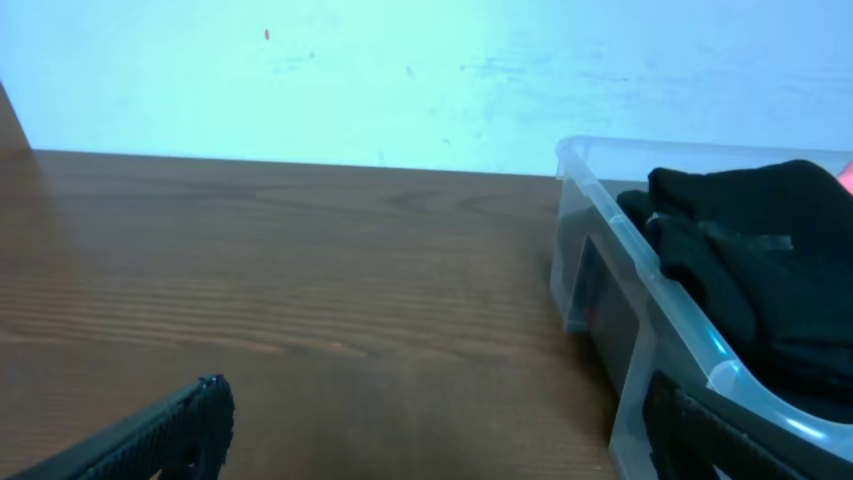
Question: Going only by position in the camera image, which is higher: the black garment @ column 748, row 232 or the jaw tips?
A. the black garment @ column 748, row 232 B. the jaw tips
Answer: A

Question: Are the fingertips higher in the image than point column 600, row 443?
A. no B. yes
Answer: B

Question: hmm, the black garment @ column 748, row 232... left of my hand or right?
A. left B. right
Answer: B

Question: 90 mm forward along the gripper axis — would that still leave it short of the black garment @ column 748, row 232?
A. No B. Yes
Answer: B

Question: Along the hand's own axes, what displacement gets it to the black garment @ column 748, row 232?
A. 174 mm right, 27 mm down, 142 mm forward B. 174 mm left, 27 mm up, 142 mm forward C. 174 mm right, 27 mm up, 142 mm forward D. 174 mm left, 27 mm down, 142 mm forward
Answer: A

